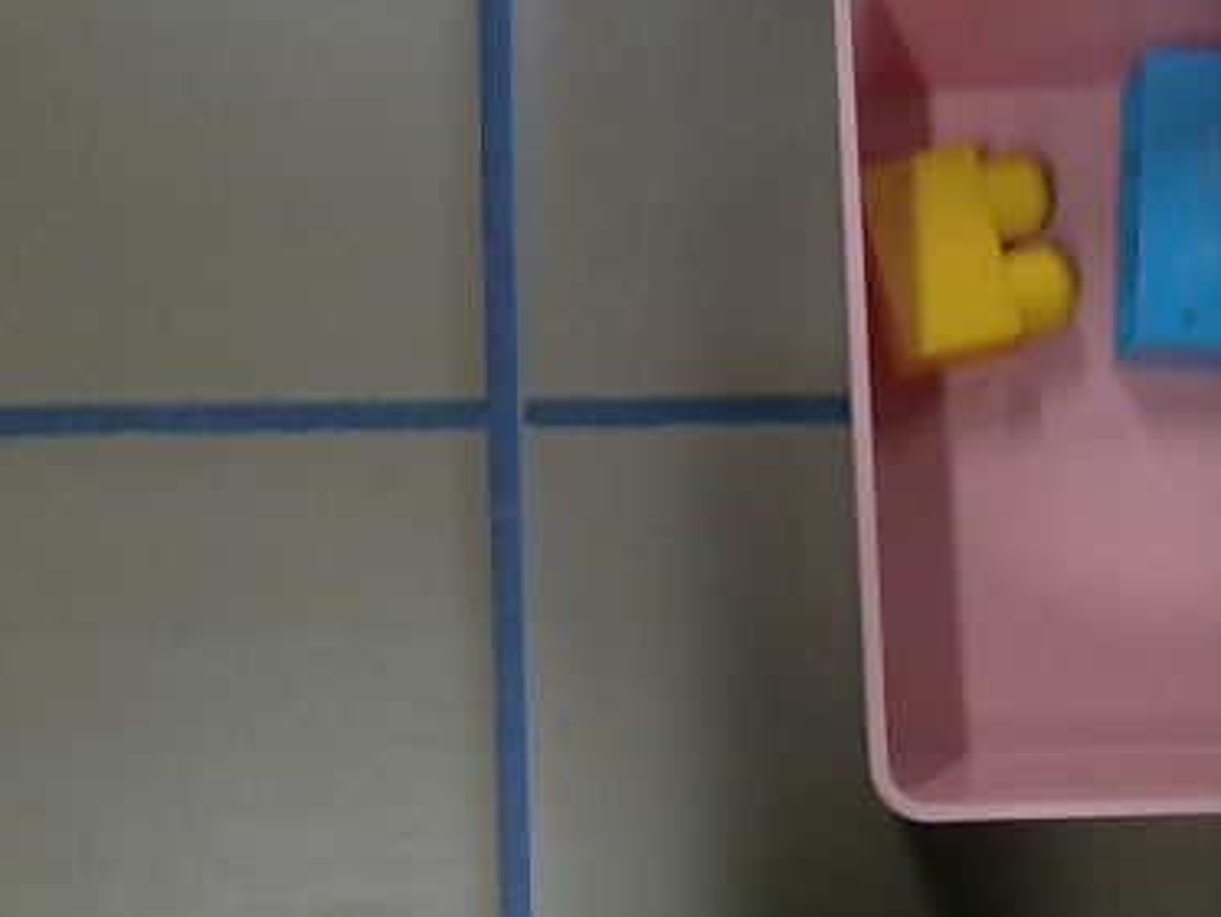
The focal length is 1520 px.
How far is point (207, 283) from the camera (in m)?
0.491
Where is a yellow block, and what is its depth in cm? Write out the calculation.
Pixel: (970, 293)
Edge pixels: (942, 147), (993, 351)
Span in the image = √((993 − 942)² + (351 − 147)²) = 210 px
True span ≈ 6.4 cm
Distance = focal length × true span / span in the image = 1520 × 6.4 / 210 = 46.3 cm
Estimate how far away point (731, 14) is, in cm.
49.5
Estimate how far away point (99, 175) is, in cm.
49.1
